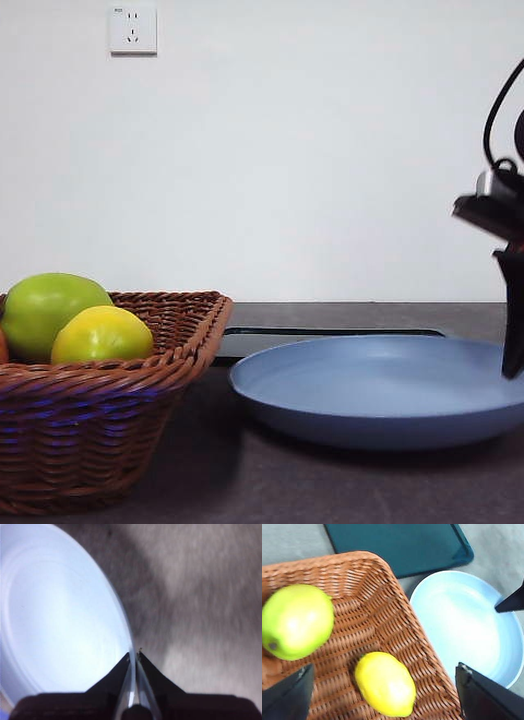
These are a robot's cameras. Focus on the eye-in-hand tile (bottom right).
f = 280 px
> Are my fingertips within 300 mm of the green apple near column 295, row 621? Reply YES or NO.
YES.
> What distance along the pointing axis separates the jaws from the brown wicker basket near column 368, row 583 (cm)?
27.2 cm more.
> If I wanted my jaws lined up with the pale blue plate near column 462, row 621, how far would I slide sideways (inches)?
Something like 4.9 in to the right.
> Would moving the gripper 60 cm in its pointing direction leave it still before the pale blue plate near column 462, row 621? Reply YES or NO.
NO.
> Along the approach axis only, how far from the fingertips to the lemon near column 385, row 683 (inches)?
Still 5.9 in.
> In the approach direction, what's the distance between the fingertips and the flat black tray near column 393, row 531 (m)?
0.408 m in the pointing direction.
